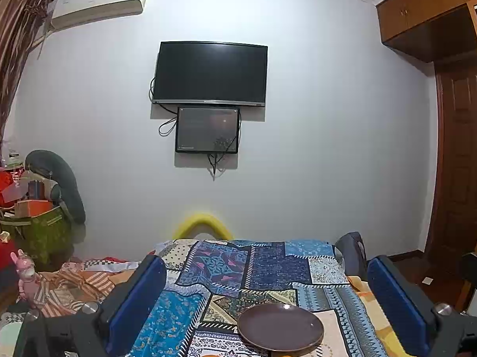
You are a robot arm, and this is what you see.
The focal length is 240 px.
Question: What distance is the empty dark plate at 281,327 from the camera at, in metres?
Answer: Relative to the camera, the empty dark plate at 281,327 sits at a depth of 0.496 m.

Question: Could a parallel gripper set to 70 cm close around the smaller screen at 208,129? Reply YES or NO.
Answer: YES

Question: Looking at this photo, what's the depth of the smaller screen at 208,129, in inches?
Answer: The distance from the camera to the smaller screen at 208,129 is 56.5 in.

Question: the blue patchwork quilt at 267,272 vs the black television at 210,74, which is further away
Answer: Ranking the blue patchwork quilt at 267,272 and the black television at 210,74 by depth, the farther comes out as the black television.

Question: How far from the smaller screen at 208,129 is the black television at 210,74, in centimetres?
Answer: A straight line from the black television at 210,74 to the smaller screen at 208,129 would be 37.1 cm long.

